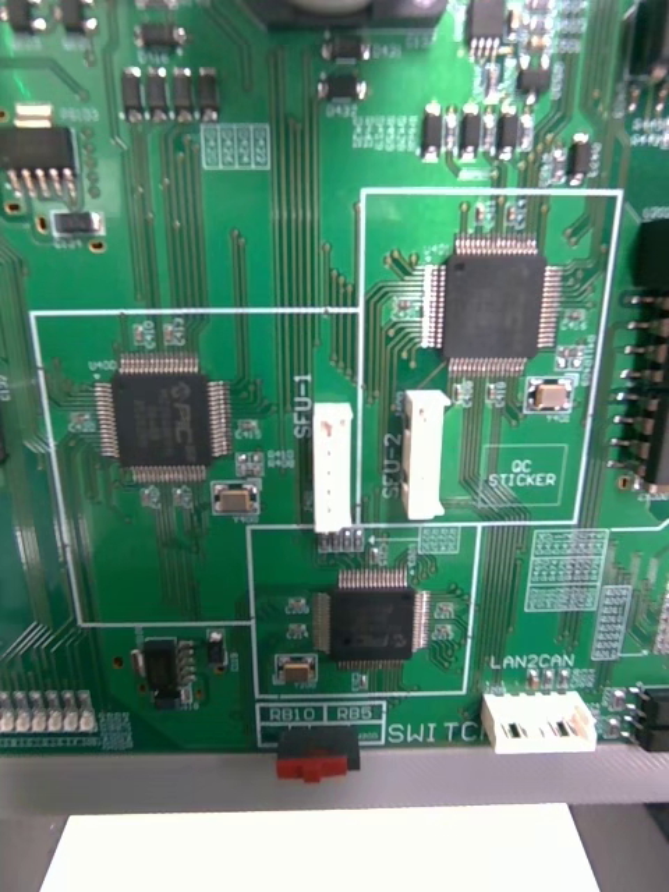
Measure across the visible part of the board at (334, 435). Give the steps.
True span: about 7.7 cm
Endpoints: (334, 16), (334, 753)
Apparent span = 753 - 16 = 737 px
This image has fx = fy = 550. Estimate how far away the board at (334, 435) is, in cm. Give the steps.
Distance from the camera = focal length * true span / apparent span = 550 * 7.7 / 737 = 5.7 cm
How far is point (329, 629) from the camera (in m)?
0.065
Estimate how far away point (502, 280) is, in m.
0.053
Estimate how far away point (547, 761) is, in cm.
7.3
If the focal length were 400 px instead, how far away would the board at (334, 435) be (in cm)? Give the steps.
Distance from the camera = focal length * true span / apparent span = 400 * 7.7 / 737 = 4.2 cm
